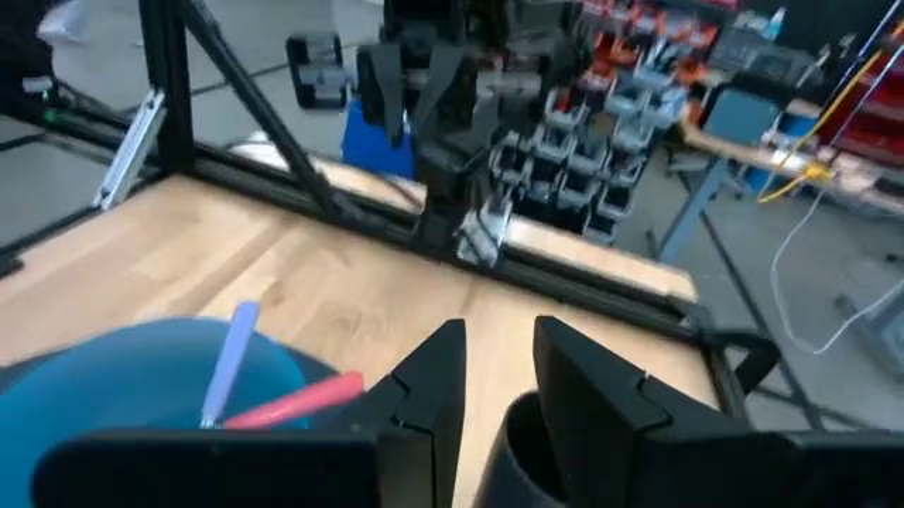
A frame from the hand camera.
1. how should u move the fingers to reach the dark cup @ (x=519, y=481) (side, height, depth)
2.3 cm right, 13.6 cm down and 8.3 cm forward from the fingertips.
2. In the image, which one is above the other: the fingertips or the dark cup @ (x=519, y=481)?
The fingertips appear above the dark cup @ (x=519, y=481) in the image.
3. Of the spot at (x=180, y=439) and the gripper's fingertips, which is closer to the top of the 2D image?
The gripper's fingertips are nearer the top of the 2D image than the spot at (x=180, y=439).
